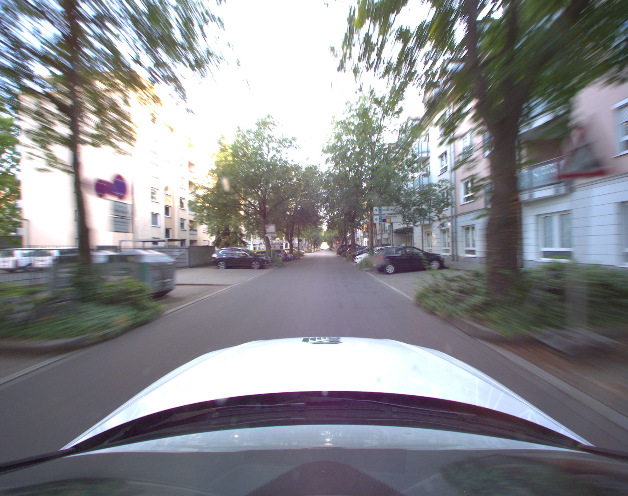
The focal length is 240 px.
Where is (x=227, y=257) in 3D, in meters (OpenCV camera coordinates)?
(-6.84, 0.72, 18.76)

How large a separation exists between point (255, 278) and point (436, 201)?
10.9 meters

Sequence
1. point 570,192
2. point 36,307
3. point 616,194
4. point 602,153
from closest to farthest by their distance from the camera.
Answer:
point 602,153, point 36,307, point 616,194, point 570,192

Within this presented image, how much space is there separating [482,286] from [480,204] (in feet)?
39.4

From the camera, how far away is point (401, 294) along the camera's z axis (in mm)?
7661

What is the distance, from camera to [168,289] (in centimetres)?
828

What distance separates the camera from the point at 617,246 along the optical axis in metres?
7.32

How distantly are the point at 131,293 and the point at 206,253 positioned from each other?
16892 millimetres

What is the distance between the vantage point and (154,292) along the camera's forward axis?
5.94 m

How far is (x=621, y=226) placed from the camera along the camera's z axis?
7266 mm

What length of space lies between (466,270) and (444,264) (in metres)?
8.51

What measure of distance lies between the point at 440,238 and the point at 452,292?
15449mm

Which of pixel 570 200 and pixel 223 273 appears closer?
pixel 570 200

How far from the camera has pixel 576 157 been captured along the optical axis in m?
2.93

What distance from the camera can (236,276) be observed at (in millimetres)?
14108

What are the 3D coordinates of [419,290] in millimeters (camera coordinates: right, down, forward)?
(2814, 1135, 6316)

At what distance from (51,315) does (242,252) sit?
15853 mm

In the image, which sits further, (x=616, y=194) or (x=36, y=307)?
(x=616, y=194)

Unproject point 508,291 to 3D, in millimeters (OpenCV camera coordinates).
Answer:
(3318, 745, 3997)

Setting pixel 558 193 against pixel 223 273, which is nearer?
pixel 558 193

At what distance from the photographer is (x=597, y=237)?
777 centimetres

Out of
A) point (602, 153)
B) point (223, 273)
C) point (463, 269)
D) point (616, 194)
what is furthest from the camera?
point (223, 273)

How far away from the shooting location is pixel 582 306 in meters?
3.75
